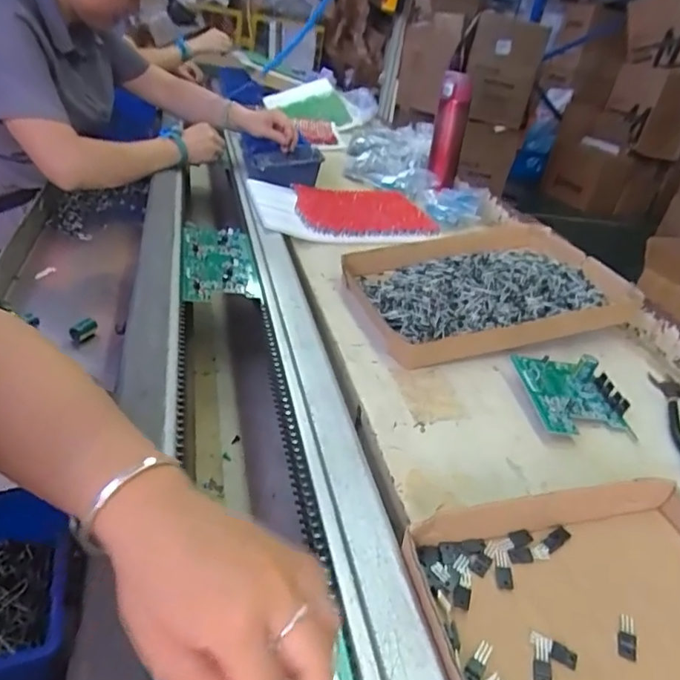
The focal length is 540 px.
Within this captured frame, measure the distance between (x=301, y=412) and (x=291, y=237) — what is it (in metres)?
0.45

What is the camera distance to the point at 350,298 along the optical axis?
0.72 m

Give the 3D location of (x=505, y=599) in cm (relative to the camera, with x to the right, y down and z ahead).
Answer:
(10.9, 17.0, 35.0)

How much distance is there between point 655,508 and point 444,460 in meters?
0.16

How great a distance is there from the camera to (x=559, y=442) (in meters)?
0.49

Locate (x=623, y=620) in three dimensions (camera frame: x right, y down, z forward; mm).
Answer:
(183, 181, 344)

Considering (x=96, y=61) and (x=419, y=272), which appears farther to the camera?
(x=96, y=61)

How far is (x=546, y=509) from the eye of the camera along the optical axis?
15.33 inches

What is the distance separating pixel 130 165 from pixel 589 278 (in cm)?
76.3

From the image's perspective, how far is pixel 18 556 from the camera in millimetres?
340

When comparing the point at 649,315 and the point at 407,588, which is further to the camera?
the point at 649,315

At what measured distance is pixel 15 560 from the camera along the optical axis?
33.8 centimetres

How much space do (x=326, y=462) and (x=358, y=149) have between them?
3.929 feet

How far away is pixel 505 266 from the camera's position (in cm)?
71.4

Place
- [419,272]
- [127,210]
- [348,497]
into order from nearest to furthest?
[348,497], [419,272], [127,210]

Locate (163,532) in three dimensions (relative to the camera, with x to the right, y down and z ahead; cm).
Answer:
(-8.0, 8.7, 24.1)

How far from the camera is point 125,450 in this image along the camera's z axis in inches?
11.42

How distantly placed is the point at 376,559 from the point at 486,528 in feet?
0.28

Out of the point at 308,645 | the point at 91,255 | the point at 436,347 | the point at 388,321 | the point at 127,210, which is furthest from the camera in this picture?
the point at 127,210

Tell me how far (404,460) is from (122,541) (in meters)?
0.27

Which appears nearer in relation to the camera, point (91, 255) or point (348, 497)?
point (348, 497)

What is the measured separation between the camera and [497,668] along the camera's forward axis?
1.036 ft

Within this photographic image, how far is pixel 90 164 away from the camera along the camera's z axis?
897 mm
